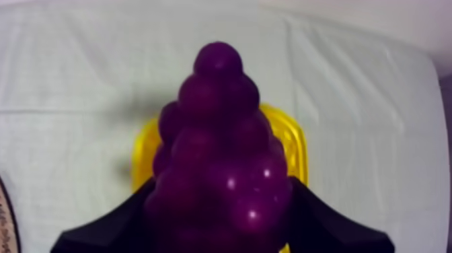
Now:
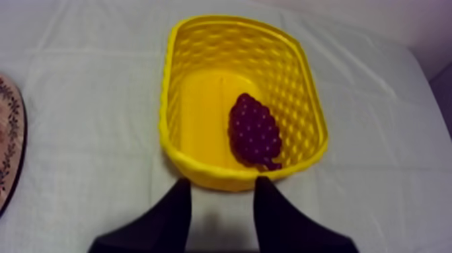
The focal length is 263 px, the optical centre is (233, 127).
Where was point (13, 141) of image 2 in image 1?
[5, 227]
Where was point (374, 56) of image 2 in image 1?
[390, 74]
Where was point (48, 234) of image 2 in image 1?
out of view
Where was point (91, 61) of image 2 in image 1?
[56, 124]
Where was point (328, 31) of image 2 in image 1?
[342, 44]
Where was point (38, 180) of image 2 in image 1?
out of view
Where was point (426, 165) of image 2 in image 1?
[414, 206]
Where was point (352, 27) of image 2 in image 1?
[371, 31]
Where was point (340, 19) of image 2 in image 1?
[359, 23]
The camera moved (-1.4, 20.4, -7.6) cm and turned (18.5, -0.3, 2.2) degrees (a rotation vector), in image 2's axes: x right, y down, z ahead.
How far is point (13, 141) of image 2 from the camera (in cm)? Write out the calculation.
Same point in image 1: (5, 227)
Lens distortion: too large to triangulate
Depth by eye: about 26.3 cm
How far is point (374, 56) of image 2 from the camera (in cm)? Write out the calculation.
Same point in image 1: (390, 74)
Lens distortion: too large to triangulate
Depth by eye: about 55.6 cm
